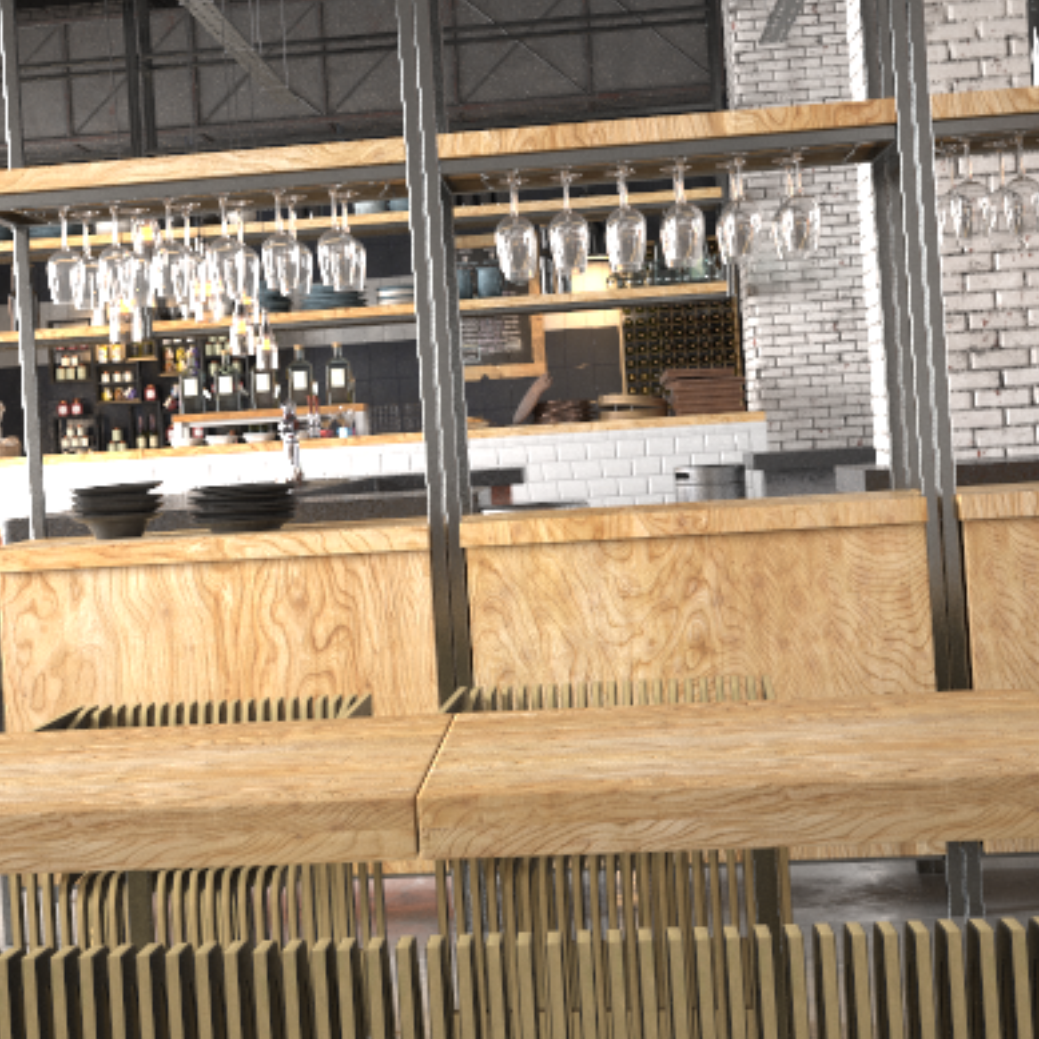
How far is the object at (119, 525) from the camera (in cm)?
645.2
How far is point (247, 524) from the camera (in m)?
6.36
